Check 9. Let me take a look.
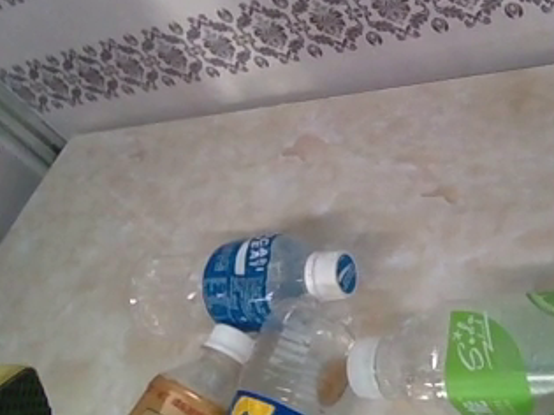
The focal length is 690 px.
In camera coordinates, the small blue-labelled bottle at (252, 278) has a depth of 44.2 cm.
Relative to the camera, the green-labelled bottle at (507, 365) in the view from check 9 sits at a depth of 31.1 cm.
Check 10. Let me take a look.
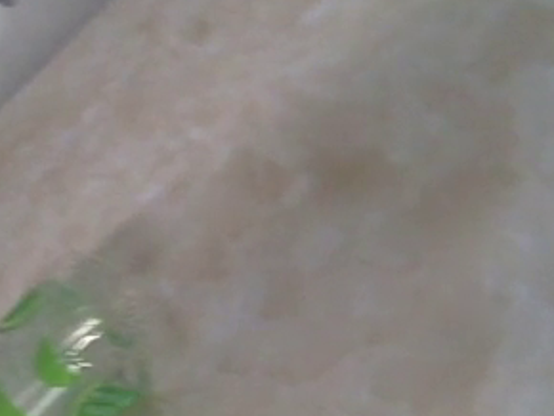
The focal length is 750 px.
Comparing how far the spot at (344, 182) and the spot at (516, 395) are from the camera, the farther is the spot at (344, 182).
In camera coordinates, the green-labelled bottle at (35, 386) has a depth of 29.6 cm.
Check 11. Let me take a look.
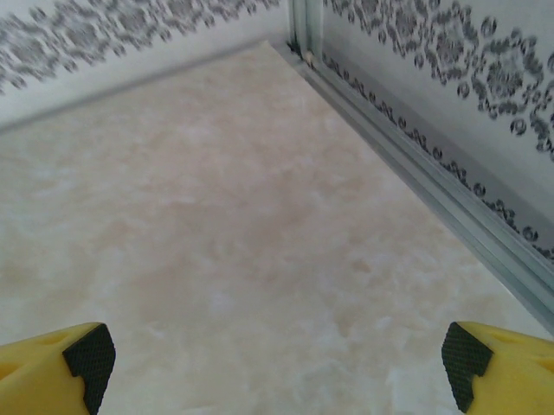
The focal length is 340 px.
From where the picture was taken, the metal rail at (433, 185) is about 30.8 cm away.
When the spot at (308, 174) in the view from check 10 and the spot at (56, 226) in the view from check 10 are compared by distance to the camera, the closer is the spot at (308, 174) in the view from check 10.
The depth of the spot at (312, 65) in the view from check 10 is 35.8 cm.
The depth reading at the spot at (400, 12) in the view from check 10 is 34.1 cm.
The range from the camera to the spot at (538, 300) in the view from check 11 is 23.4 cm.
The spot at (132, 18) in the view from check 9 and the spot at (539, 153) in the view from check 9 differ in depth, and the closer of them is the spot at (539, 153) in the view from check 9.
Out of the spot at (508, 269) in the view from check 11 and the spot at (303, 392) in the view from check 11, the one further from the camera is the spot at (508, 269) in the view from check 11.
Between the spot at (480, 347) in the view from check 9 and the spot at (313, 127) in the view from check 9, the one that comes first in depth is the spot at (480, 347) in the view from check 9.
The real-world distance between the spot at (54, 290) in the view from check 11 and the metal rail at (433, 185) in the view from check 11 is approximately 33.5 cm.
